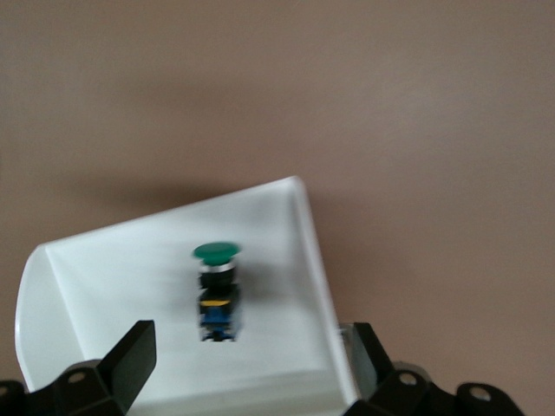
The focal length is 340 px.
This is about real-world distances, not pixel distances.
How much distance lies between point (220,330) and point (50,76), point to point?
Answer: around 0.336 m
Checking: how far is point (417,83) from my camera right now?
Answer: around 0.331 m
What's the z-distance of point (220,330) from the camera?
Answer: around 0.307 m
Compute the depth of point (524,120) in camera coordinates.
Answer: around 0.326 m
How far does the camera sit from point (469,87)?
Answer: around 0.326 m
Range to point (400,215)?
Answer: around 0.355 m
